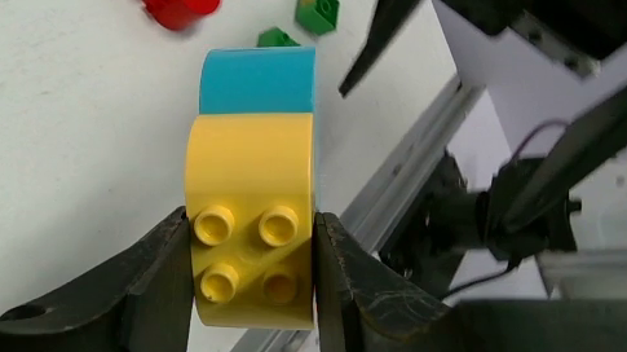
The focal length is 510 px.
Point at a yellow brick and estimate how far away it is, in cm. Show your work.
Pixel: (253, 235)
Edges: (248, 116), (248, 327)
Span in pixels = 327 − 116 = 211 px
Actual span ≈ 5.8 cm
Depth = focal length × actual span ÷ span in pixels = 510 × 5.8 ÷ 211 = 14.0 cm
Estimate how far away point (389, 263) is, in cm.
47.8
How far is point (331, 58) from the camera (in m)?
0.47
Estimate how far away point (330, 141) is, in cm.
44.9
